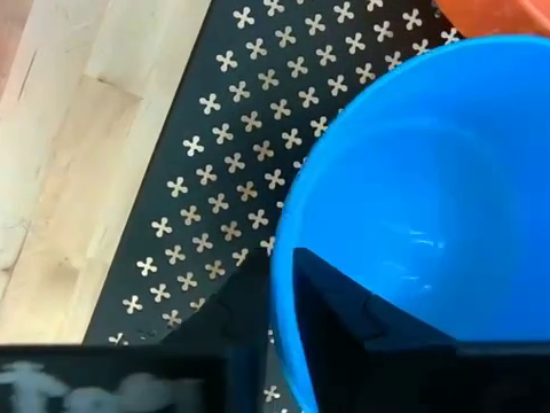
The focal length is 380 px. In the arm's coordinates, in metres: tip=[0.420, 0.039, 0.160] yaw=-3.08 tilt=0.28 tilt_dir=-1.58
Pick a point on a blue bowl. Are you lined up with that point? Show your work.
Blue bowl: at (454, 200)
Going straight down, the gripper lands at: (262, 211)
Error right in the picture ≈ 0.058 m
Error up in the picture ≈ 0.018 m
Picture right, in the arm's axes = (cos(yaw), sin(yaw)) = (cos(-3.08), sin(-3.08)) = (-0.998, -0.062)
Picture up, in the arm's axes = (-sin(yaw), cos(yaw)) = (0.062, -0.998)
Move = error right × picture right + error up × picture up = 0.058 × (-0.998, -0.062) + 0.018 × (0.062, -0.998) = (-0.057, -0.022) m
Goal = tip + move = (0.420, 0.039) + (-0.057, -0.022) = (0.363, 0.017) m
Length of the move = √((-0.057)² + (-0.022)²) = 0.061 m
Lined up (within 0.02 m)? 0.061 ≥ 0.02, so no
